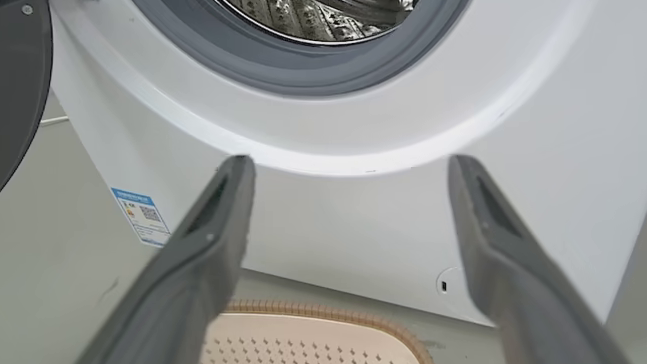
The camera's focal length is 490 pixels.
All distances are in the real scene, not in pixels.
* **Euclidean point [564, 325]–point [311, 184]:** 44 cm.
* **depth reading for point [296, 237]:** 59 cm.
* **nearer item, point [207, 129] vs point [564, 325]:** Point [564, 325].
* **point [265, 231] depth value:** 60 cm.
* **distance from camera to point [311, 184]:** 51 cm.
